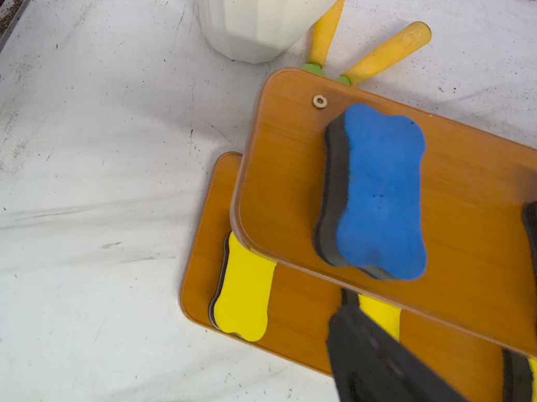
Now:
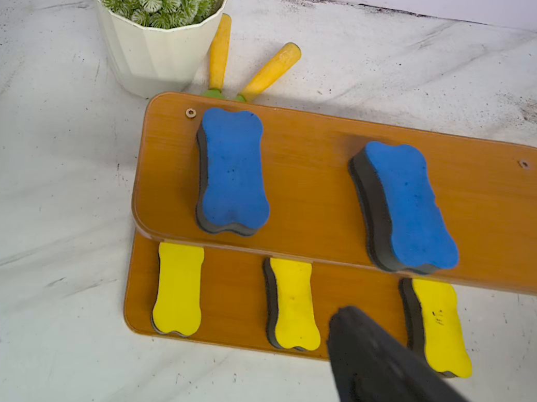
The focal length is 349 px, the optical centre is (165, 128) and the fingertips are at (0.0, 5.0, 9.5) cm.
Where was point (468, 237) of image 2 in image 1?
out of view
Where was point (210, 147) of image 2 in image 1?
[353, 157]
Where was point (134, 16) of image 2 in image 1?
out of view
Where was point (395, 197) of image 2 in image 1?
out of view
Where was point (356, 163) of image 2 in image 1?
out of view
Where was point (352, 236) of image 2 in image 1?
[519, 310]
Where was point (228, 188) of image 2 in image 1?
[372, 218]
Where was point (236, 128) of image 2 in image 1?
[390, 138]
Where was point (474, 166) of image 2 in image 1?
out of view
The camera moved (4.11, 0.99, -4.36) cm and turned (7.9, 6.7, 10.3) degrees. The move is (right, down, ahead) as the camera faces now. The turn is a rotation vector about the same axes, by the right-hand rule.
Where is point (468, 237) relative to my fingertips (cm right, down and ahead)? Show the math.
Same point in image 1: out of view, so can't triangulate
Depth by eye ≈ 21.3 cm
Right of the camera ≈ 18.5 cm
Down from the camera ≈ 6.3 cm
Offset = (right, down, depth) − fingertips = (18.5, 6.3, 21.3) − (0.0, 5.0, 9.5) = (18.5, 1.3, 11.8) cm
Would the fingertips close on that exact spot? no
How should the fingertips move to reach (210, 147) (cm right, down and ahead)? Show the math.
Same point in image 1: (353, 157)
Lens distortion: small
Without the rotation = (353, 157) rotated by (-7.9, -6.7, -10.3) degrees = (312, 174)
Shift in x = 312 − 210 = 102 px
Pixels from centre = 312 − 165 = 147 px
Depth = (focal length × move right − pixels from centre × move ahead) / shift = (349 × 4.11 − 147 × (-4.36)) / 102 = (1434.39 − (-640.92)) / 102 = 2075.31 / 102 = 20.3 cm
Right of the camera = (x − centre x) × depth / focal length = (210 − 165) × 20.3 / 349 = 2.6 cm
Down from the camera = (y − centre y) × depth / focal length = (147 − 128) × 20.3 / 349 = 1.1 cm
Offset = (right, down, depth) − fingertips = (2.6, 1.1, 20.3) − (0.0, 5.0, 9.5) = (2.6, -3.9, 10.8) cm
Would the fingertips close on that exact spot? no
